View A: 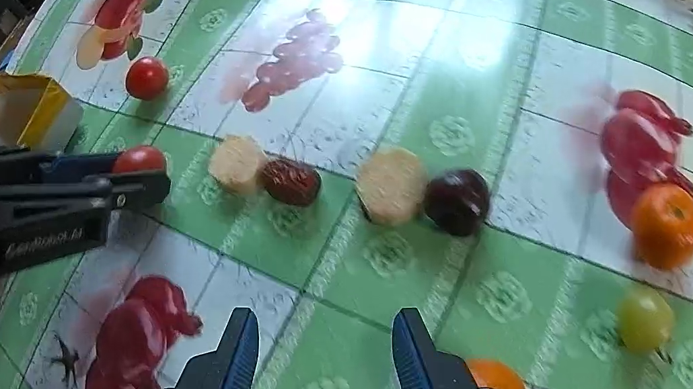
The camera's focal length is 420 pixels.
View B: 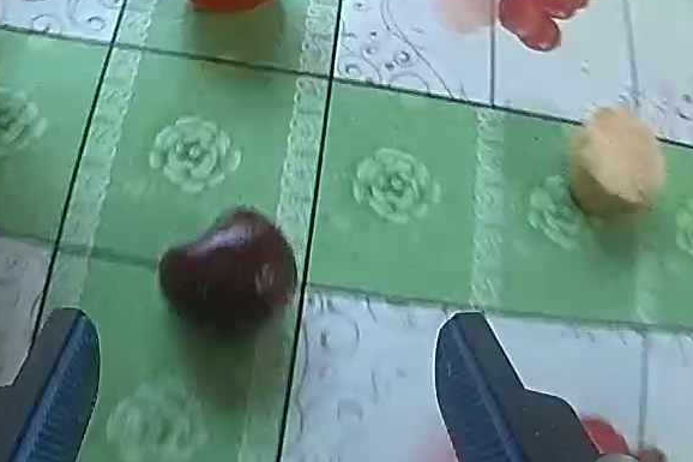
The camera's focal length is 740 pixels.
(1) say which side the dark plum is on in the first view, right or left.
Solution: Right
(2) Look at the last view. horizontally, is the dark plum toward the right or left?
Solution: Left
